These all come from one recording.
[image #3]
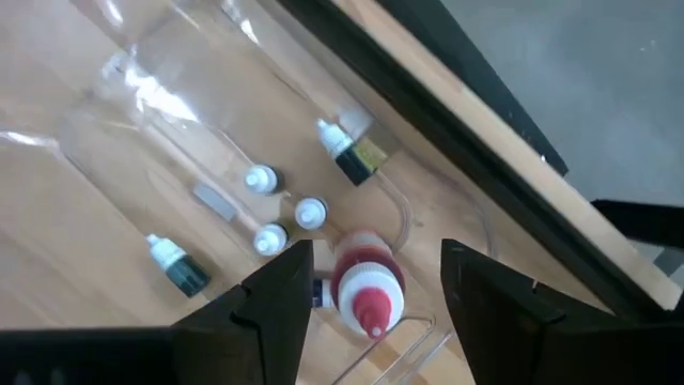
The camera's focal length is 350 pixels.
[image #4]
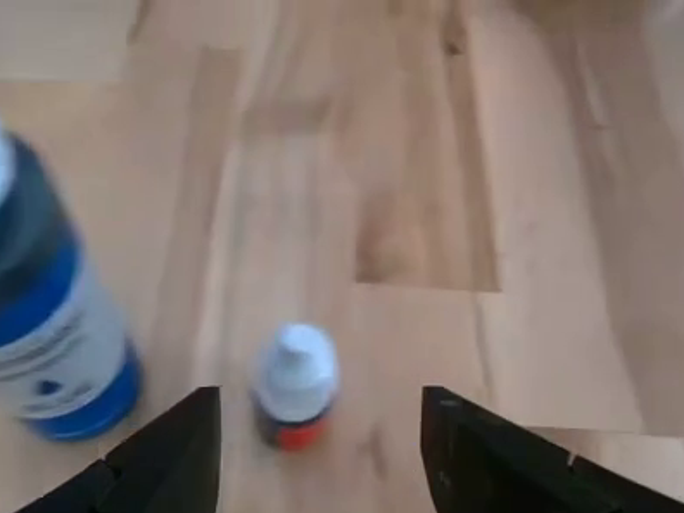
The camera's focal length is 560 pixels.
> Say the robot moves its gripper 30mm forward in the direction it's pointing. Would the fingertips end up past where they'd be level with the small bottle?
Yes.
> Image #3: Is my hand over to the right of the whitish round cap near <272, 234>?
Yes.
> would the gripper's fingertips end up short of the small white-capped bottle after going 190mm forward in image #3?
No.
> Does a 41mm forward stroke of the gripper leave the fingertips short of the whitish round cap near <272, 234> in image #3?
Yes.
